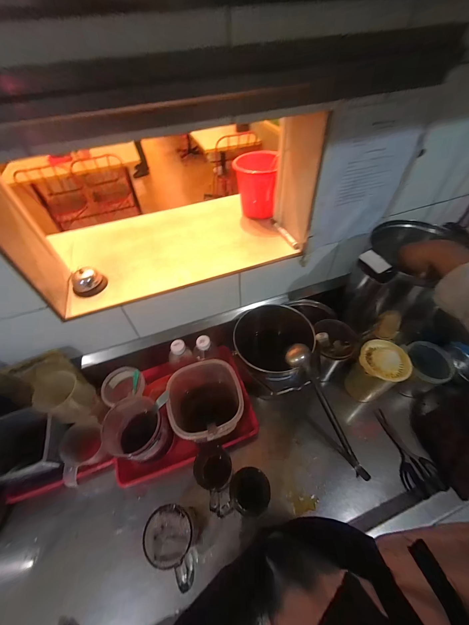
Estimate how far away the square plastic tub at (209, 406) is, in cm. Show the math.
Endpoints: (204, 360), (204, 442)
True span: about 20.0 cm
Span in pixels = 442 - 360 = 82 px
Focal length: about 250 px
Depth = focal length * true span / span in pixels = 250 * 20.0 / 82 = 61.0 cm
